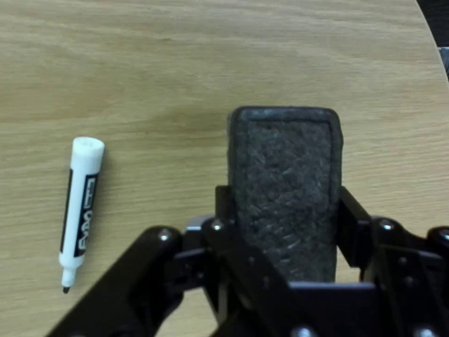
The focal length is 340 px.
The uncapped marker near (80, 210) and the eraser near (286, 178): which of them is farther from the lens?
The uncapped marker is deeper.
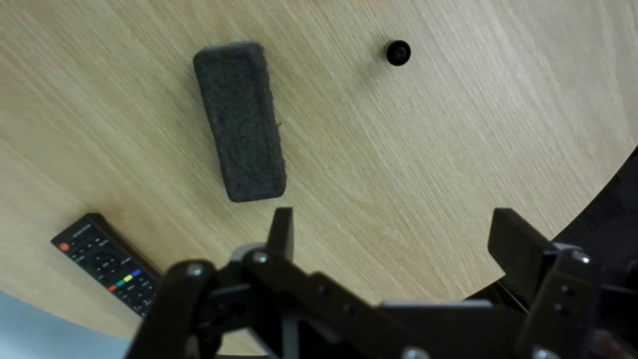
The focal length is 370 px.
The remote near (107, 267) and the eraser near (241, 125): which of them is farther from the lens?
The remote is deeper.
